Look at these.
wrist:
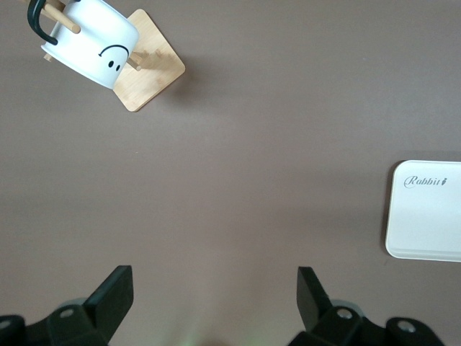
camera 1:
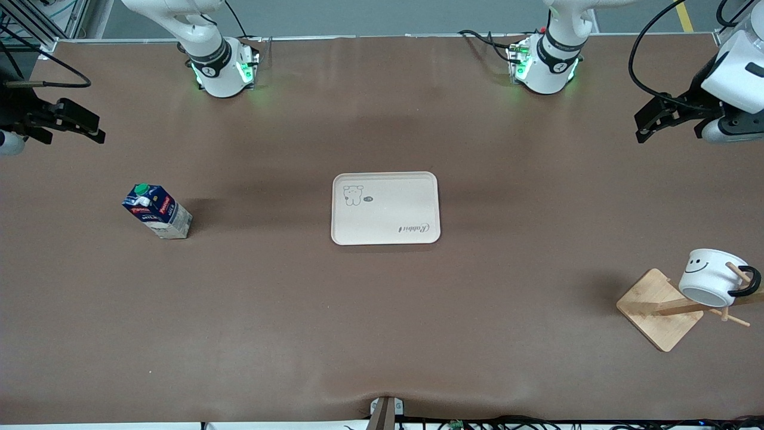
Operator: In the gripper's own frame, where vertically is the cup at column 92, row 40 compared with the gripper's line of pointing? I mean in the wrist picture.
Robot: up 0.211 m
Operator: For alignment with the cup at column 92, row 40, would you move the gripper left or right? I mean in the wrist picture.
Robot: left
